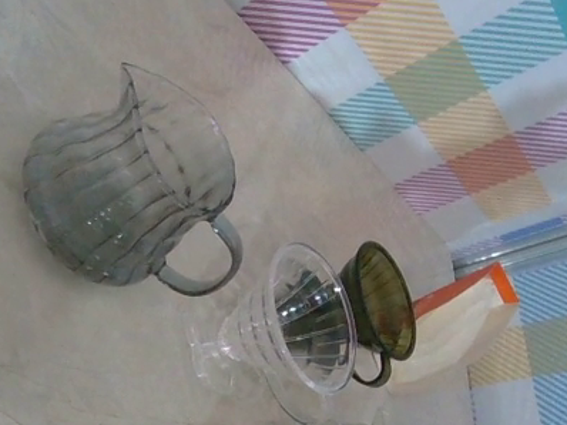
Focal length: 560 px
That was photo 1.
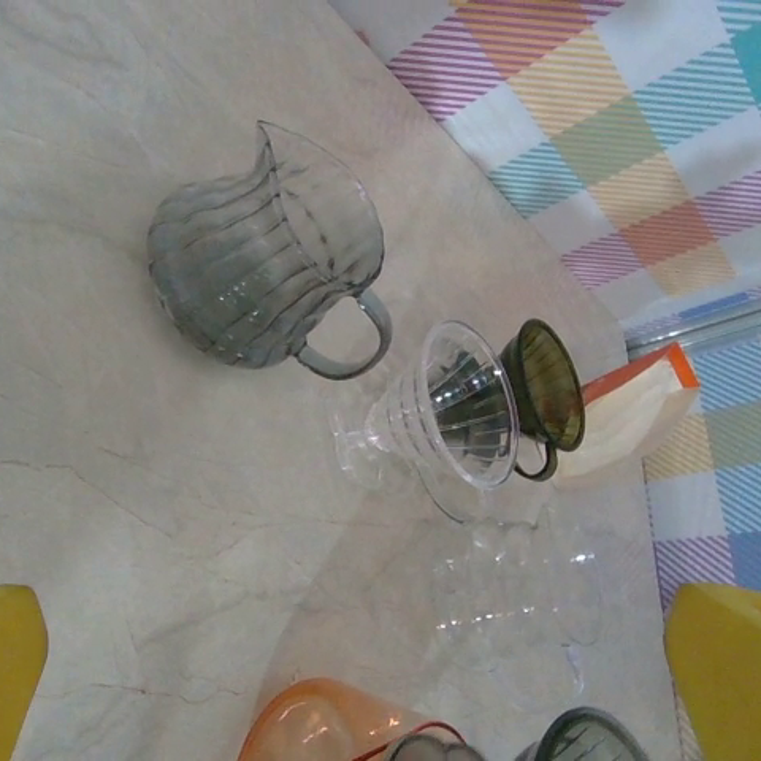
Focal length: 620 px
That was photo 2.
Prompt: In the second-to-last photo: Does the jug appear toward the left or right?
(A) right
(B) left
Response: B

